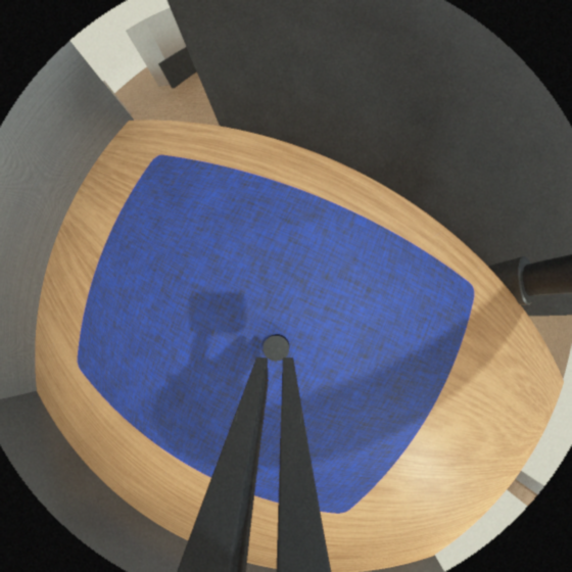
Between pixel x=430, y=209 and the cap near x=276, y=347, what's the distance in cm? 63.4 cm
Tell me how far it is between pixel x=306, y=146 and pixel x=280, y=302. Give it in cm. 58.2 cm
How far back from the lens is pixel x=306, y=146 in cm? 54.9 cm
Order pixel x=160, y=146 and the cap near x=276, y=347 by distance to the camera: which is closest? the cap near x=276, y=347
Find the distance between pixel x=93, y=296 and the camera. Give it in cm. 22.6 cm
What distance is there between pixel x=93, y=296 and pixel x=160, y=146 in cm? 27.9 cm
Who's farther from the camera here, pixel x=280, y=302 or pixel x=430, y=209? pixel x=430, y=209
